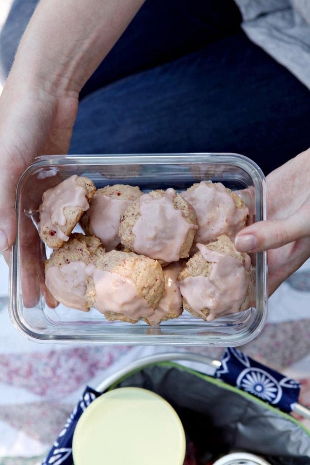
To pick up the clear glass food container, how wide is it across, in inches? Reply in plain English.

I'd estimate 8.3 in.

How wide must the gripper open to fit around the glazed cookie at (216, 279), in inches? Reply in plain English.

2.4 in or so.

